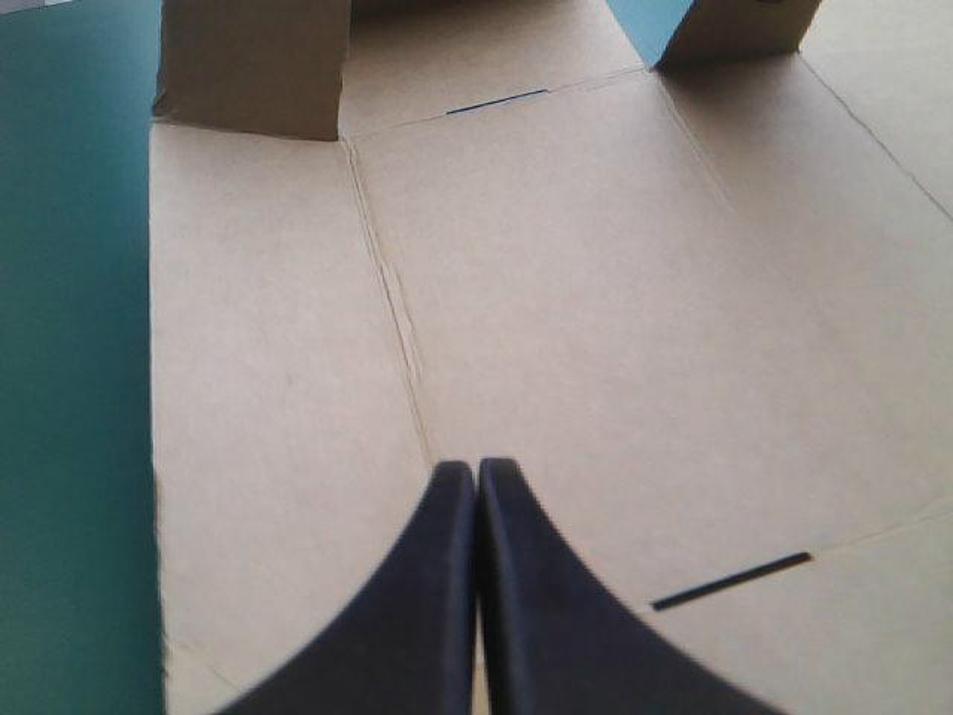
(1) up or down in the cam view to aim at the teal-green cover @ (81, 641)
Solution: down
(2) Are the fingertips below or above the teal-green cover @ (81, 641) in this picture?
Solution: above
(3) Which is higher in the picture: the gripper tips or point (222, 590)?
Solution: the gripper tips
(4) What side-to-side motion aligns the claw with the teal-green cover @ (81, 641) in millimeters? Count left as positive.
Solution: 133
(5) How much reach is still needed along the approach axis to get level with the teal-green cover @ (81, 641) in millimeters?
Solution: 97
